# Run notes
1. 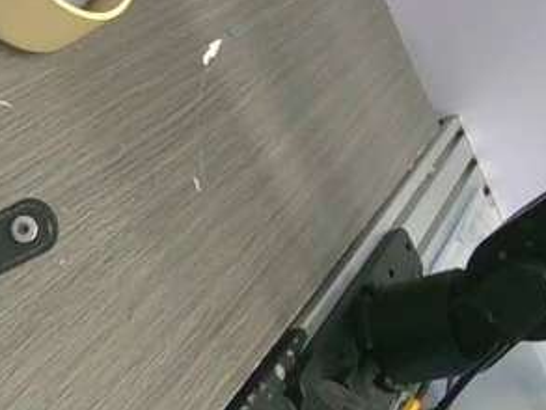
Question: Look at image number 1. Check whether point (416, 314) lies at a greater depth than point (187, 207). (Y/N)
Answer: Y.

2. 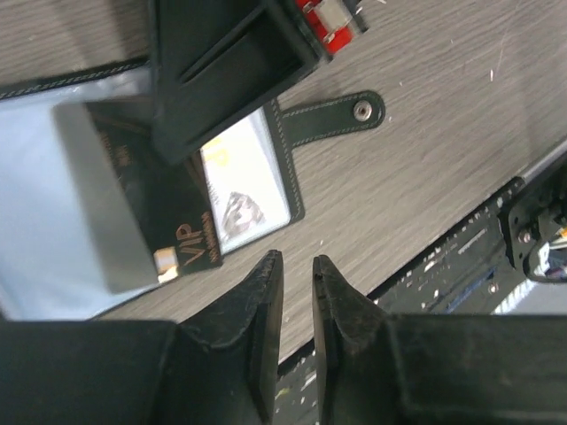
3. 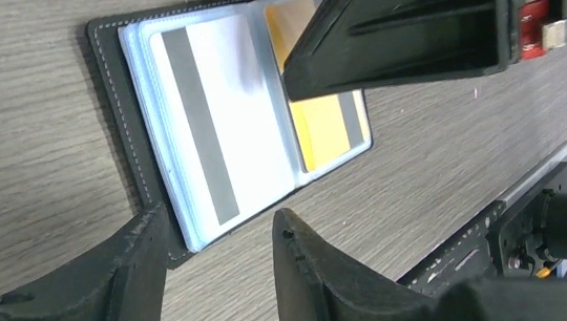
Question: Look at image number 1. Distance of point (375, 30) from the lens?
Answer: 68.2 cm.

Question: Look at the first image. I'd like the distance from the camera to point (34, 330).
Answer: 30.5 cm.

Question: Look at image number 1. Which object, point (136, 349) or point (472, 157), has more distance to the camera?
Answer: Point (472, 157).

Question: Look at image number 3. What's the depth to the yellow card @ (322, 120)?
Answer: 24.1 cm.

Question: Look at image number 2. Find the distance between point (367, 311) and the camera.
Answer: 8.6 cm.

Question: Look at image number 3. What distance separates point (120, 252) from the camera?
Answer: 9.6 cm.

